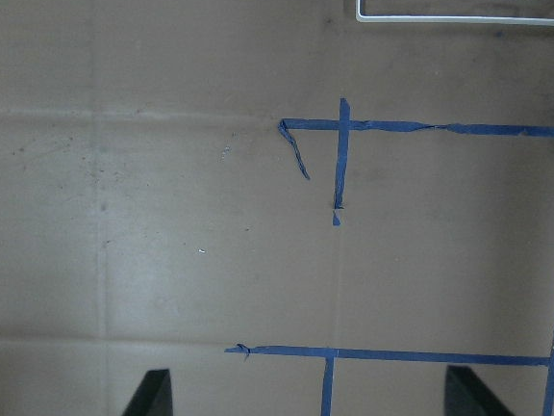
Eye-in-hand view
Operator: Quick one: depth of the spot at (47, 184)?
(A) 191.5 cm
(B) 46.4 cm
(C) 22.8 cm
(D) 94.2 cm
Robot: B
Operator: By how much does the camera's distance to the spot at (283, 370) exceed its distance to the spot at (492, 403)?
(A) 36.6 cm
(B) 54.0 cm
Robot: A
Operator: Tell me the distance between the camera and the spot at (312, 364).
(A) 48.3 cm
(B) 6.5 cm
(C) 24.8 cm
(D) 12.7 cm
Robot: A
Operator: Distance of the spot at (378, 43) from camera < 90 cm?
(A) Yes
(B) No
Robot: A
